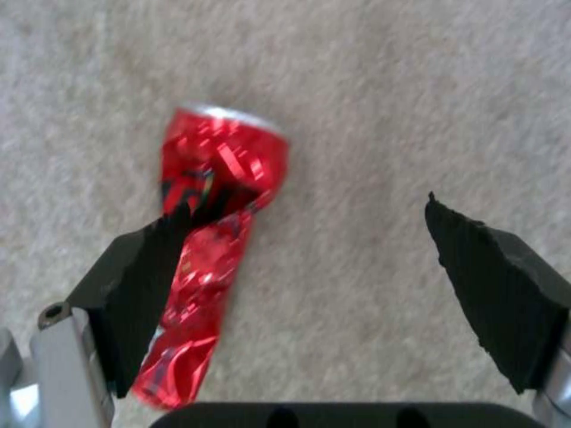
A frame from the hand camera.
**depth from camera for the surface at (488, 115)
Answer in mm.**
131

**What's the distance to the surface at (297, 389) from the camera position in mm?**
193

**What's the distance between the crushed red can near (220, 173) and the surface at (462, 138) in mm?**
116

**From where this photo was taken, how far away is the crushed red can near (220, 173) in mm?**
147

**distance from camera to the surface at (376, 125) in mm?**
141

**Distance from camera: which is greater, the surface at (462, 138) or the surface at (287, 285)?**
surface at (287, 285)

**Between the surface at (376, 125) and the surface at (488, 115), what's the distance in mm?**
49

